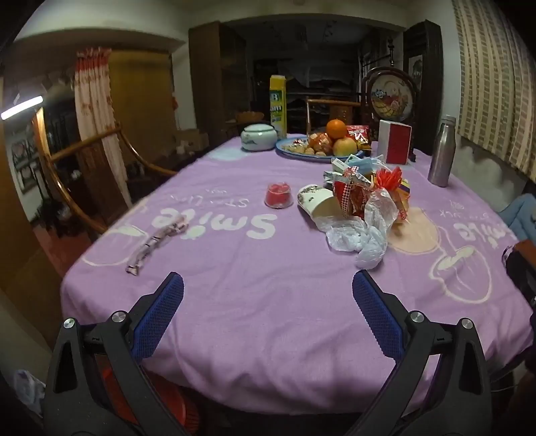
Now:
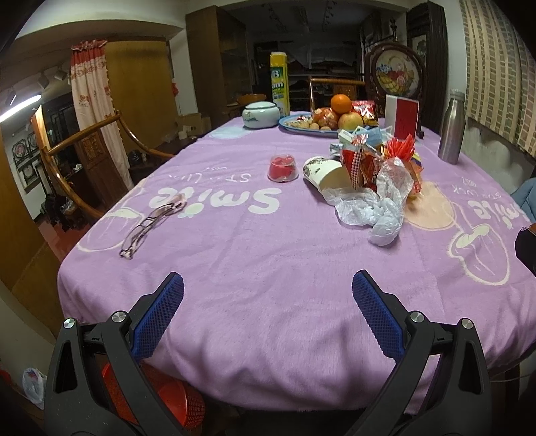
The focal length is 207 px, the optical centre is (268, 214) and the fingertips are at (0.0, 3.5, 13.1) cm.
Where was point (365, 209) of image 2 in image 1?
[352, 236]
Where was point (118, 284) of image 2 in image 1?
[126, 299]
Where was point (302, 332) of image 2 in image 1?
[293, 344]
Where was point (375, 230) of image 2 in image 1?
[361, 256]
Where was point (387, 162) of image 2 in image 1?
[375, 193]
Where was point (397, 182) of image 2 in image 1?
[384, 212]
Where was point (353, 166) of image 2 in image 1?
[344, 197]
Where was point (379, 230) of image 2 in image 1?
[364, 256]
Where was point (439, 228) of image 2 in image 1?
[422, 252]
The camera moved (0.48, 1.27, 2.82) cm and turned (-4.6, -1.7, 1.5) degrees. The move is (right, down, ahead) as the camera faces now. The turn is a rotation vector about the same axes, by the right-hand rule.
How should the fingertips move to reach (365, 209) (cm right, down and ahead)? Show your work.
In image 1: (352, 236)
Lens distortion: small
Corrected for the turn = (352, 236) rotated by (4.6, 1.7, -1.5) degrees = (359, 217)
Disparity in y = 217 - 209 = 8 px, too small to triangulate
Depth: about 24.5 cm
Right of the camera: about 12.4 cm
Down from the camera: about -0.7 cm
Offset = (right, down, depth) - fingertips = (12.4, -0.7, 24.5) - (0.0, 3.5, 13.1) = (12.4, -4.2, 11.4) cm
Would the fingertips close on that exact spot? no
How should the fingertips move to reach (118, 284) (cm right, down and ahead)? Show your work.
In image 1: (126, 299)
Lens distortion: too large to triangulate
Depth: about 18.0 cm
Right of the camera: about -17.2 cm
Down from the camera: about 7.9 cm
Offset = (right, down, depth) - fingertips = (-17.2, 7.9, 18.0) - (0.0, 3.5, 13.1) = (-17.2, 4.4, 4.9) cm
Would the fingertips close on that exact spot? no
